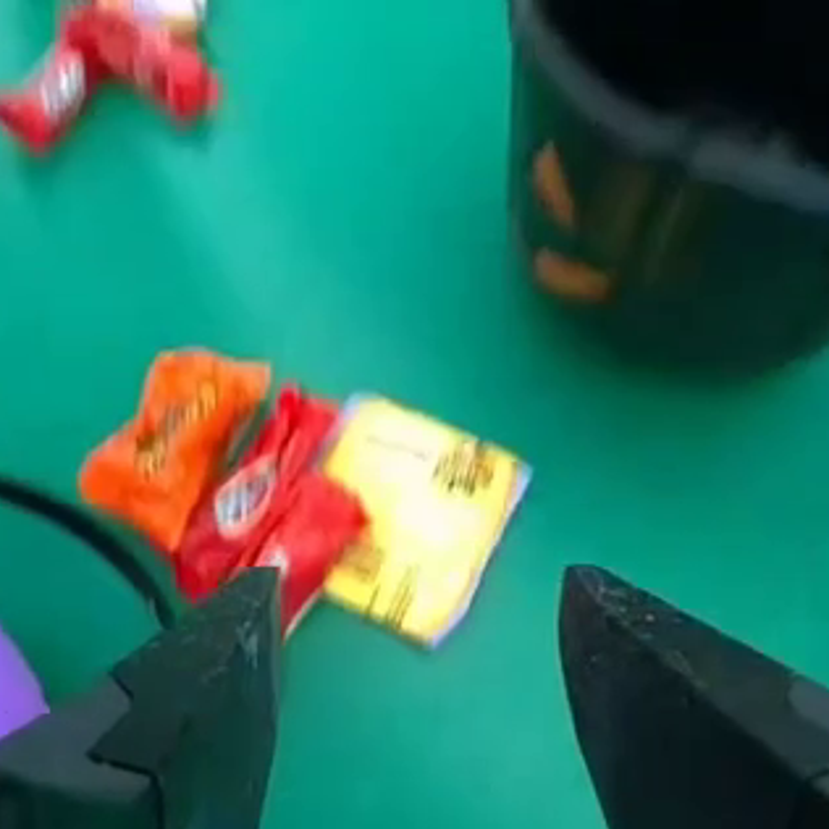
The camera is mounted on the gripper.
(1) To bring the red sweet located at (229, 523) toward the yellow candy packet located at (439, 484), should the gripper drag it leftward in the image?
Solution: no
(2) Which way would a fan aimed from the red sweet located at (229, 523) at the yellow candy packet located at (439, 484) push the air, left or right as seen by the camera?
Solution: right
